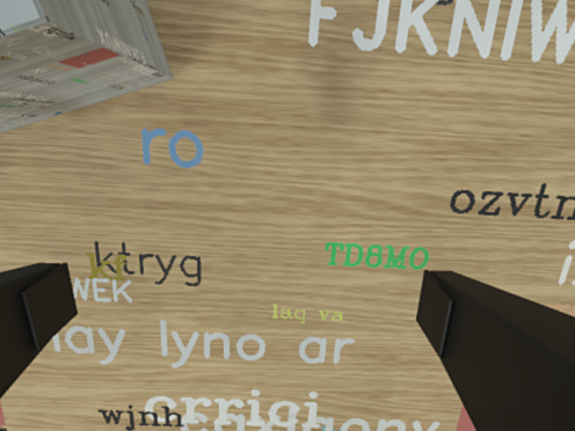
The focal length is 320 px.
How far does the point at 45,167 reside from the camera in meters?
0.160

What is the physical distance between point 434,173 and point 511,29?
72mm

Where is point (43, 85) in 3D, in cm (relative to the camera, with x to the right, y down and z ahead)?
(-8.3, -4.4, 10.7)

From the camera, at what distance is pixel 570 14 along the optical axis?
14.4cm

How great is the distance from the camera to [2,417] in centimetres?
20.1

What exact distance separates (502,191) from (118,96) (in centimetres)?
20.0

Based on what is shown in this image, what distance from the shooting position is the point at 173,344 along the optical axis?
18.8 cm

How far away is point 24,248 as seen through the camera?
171 mm

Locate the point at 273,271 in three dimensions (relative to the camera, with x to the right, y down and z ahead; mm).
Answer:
(-8, 32, 176)

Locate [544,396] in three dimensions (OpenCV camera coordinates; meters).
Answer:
(0.041, 0.029, 0.051)

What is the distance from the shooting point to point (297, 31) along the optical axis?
145mm

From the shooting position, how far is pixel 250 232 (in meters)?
0.170

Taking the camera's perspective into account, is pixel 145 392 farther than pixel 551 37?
Yes

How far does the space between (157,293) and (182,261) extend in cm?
2.6

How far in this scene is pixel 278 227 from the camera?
17.0 cm

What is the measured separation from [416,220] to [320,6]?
115 mm

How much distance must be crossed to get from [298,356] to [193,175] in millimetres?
123

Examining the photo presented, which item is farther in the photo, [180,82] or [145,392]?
[145,392]

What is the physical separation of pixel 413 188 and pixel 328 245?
0.053m

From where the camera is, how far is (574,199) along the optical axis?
6.58 inches
